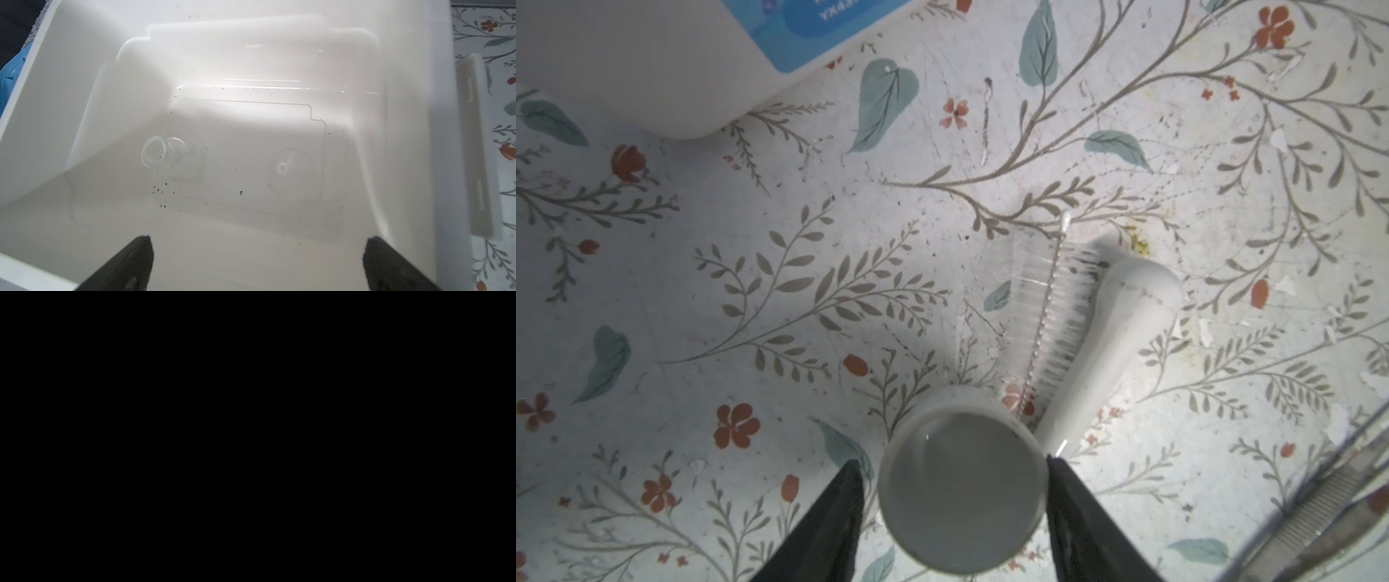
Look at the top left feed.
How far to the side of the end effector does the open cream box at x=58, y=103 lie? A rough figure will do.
Laterally, the open cream box at x=58, y=103 lies away from the gripper tips by 20 cm to the left.
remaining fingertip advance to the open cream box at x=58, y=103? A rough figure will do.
Looking down the gripper's axis, the fingertips are behind the open cream box at x=58, y=103 by 15 cm.
